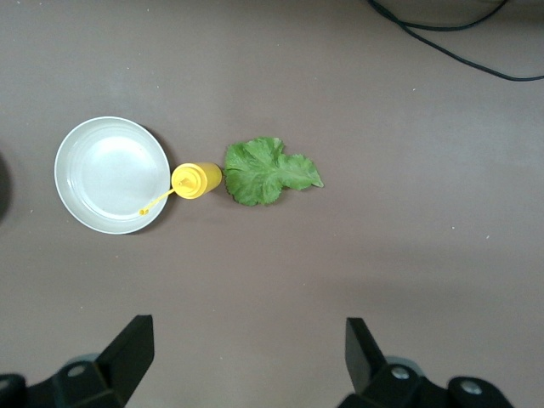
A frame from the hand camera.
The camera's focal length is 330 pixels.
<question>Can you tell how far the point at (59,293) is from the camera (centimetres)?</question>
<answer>Around 60.8 centimetres.</answer>
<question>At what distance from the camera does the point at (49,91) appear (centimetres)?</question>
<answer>Roughly 56.0 centimetres.</answer>
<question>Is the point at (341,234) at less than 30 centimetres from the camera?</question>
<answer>Nope</answer>
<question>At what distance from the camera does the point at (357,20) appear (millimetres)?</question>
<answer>The depth is 536 millimetres.</answer>
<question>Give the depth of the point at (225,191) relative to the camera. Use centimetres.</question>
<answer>About 57.8 centimetres from the camera.</answer>
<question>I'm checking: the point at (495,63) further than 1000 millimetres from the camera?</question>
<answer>Nope</answer>
